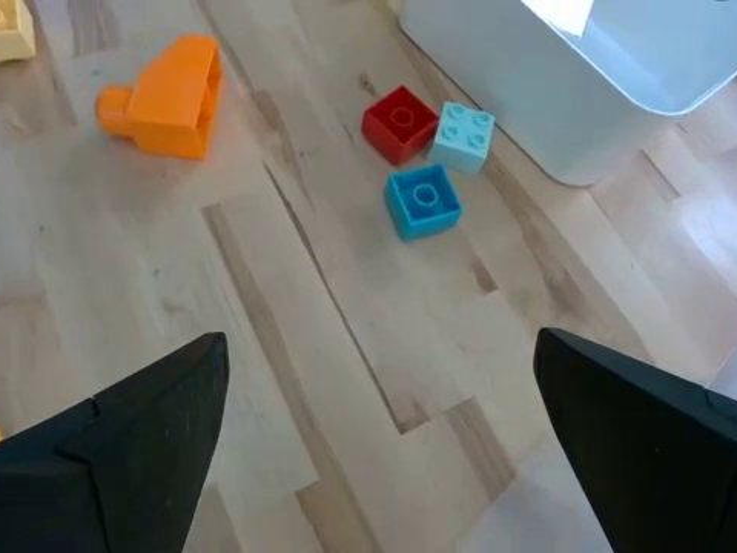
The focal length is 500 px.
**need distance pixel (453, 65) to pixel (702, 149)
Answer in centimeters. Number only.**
17.8

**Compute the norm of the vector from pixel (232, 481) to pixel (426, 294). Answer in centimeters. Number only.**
13.5

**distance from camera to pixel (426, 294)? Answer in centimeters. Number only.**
27.5

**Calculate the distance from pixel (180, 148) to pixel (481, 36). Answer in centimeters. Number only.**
18.2

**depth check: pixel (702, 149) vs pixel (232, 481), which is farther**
pixel (702, 149)

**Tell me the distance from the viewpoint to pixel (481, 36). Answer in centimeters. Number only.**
28.6

